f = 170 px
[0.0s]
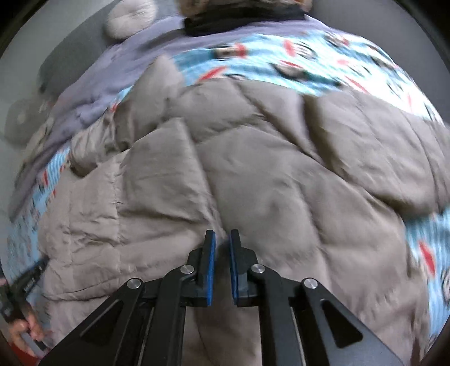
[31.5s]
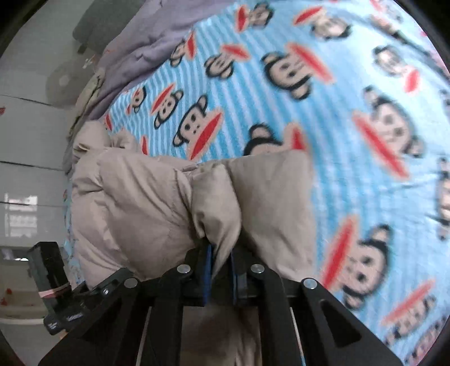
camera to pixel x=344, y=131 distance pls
4.4 in.

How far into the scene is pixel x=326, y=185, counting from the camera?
4.7 in.

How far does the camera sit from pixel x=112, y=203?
5.7 in.

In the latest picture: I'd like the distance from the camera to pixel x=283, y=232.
4.1 in.

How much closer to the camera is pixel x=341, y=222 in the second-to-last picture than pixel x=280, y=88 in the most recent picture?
1.6 in.

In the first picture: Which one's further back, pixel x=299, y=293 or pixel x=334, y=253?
Pixel x=334, y=253.

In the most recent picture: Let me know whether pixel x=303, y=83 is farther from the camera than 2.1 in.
Yes.

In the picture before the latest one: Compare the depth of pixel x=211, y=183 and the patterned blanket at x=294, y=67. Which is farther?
The patterned blanket at x=294, y=67.

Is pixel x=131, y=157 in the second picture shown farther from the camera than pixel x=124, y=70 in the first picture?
No.

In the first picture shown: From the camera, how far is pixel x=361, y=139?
4.8 in.

